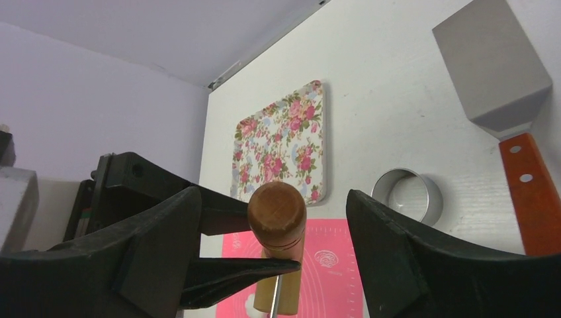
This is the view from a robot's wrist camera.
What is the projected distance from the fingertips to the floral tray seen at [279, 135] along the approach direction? Roughly 0.323 m.
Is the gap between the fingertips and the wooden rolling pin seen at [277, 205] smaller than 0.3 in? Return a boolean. False
